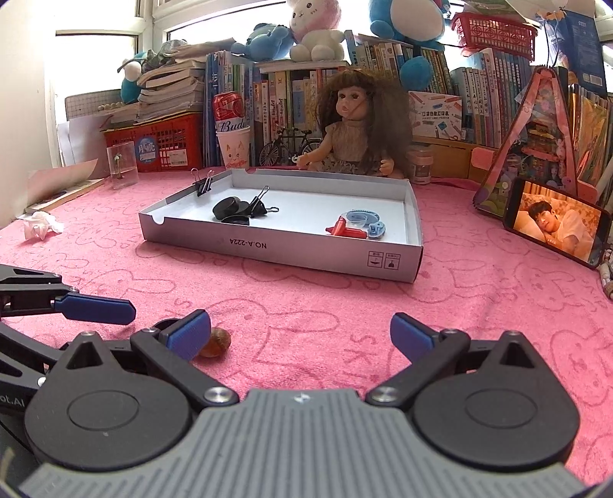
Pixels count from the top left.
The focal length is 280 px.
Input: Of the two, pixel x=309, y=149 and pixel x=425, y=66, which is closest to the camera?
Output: Pixel x=425, y=66.
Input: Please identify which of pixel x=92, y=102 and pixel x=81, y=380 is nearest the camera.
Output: Pixel x=81, y=380.
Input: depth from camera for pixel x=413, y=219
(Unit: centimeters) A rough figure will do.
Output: 30 cm.
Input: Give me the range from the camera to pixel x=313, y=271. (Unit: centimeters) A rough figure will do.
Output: 25 cm.
